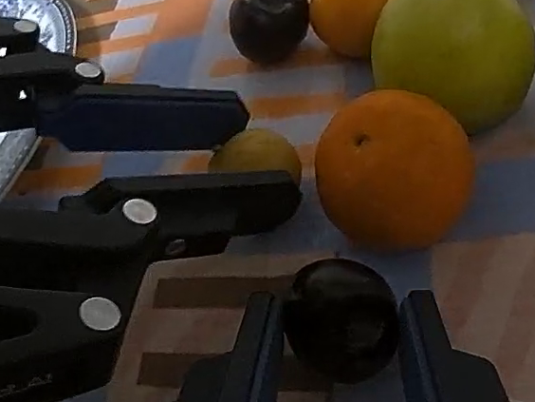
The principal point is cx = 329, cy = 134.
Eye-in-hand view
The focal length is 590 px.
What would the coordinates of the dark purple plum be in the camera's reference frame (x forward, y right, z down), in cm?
[11.8, 0.0, 3.5]
